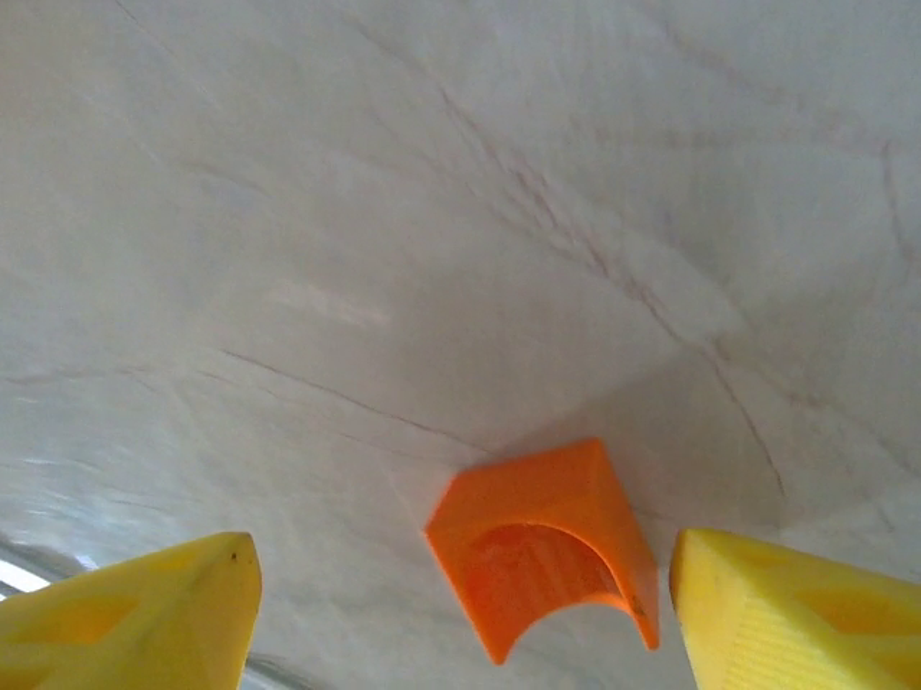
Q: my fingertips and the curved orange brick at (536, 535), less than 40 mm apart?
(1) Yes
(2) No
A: 1
